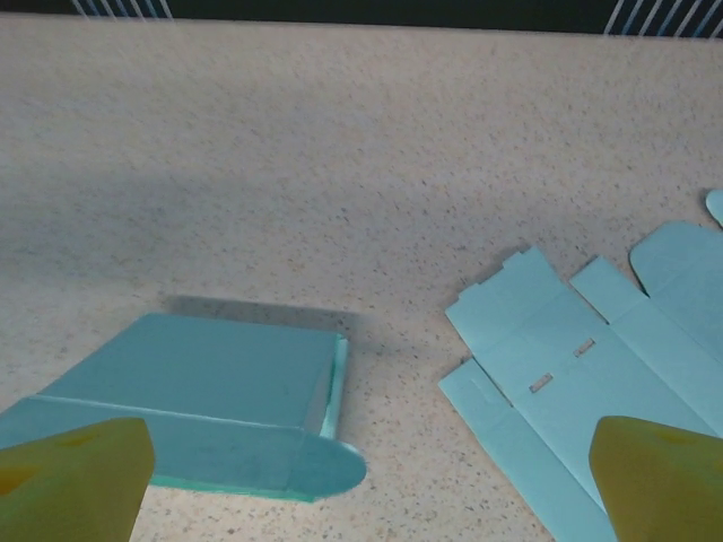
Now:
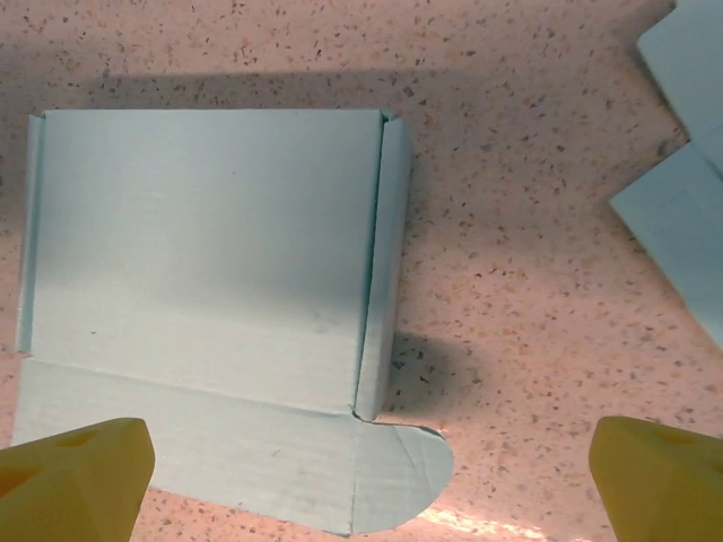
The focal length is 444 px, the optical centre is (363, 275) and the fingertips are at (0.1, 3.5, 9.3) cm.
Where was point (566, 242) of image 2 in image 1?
[420, 405]
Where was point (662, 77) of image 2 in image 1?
[457, 327]
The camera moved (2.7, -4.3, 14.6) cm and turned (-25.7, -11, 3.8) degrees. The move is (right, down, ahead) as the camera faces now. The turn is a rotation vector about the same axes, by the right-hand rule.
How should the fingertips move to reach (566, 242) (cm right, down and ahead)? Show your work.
Match in image 1: (420, 405)
Lens distortion: small
With the camera's turn undone = (420, 405) rotated by (25.7, 11, -3.8) degrees = (511, 195)
Parallax in x = 511 - 566 = -55 px
Pixels from centre = 511 - 363 = 148 px
Depth = (focal length * move right - pixels from centre * move ahead) / parallax = (444 * 2.7 - 148 * 14.6) / (-55) = (1198.8 - 2160.8) / (-55) = -962 / (-55) = 17.5 cm
Right of the camera = (x - centre x) * depth / focal length = (566 - 363) * 17.5 / 444 = 8.0 cm
Down from the camera = (y - centre y) * depth / focal length = (242 - 275) * 17.5 / 444 = -1.3 cm
Offset = (right, down, depth) - fingertips = (8.0, -1.3, 17.5) - (0.1, 3.5, 9.3) = (7.9, -4.8, 8.2) cm
Would closing now pinch that exact spot? no
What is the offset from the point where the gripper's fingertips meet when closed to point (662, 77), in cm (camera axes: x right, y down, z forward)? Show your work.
Match in image 1: (457, 327)
Lens distortion: small
With the camera's turn undone = (457, 327) rotated by (25.7, 11, -3.8) degrees = (557, 108)
Parallax in x = 557 - 662 = -105 px
Pixels from centre = 557 - 363 = 194 px
Depth = (focal length * move right - pixels from centre * move ahead) / parallax = (444 * 2.7 - 194 * 14.6) / (-105) = (1198.8 - 2832.4) / (-105) = -1633.6 / (-105) = 15.6 cm
Right of the camera ≈ 10.7 cm
Down from the camera ≈ -7.0 cm
Offset = (right, down, depth) - fingertips = (10.7, -7.0, 15.6) - (0.1, 3.5, 9.3) = (10.6, -10.5, 6.3) cm
Would closing now pinch that exact spot? no
